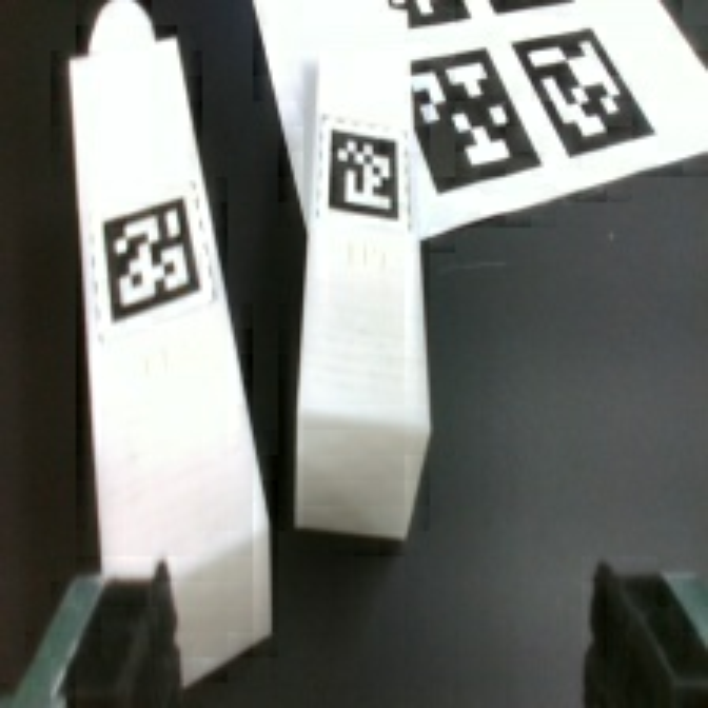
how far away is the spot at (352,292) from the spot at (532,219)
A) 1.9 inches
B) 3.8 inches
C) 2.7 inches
B
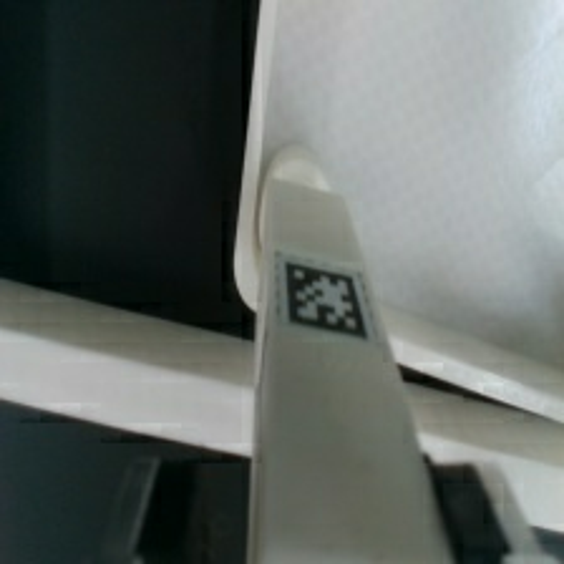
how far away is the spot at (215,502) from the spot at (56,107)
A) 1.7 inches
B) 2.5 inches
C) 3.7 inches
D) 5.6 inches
D
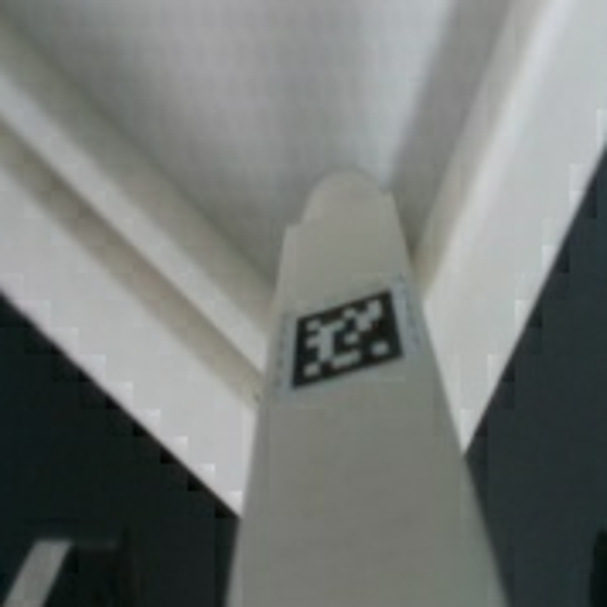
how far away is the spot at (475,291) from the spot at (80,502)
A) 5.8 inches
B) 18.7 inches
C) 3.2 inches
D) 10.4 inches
A
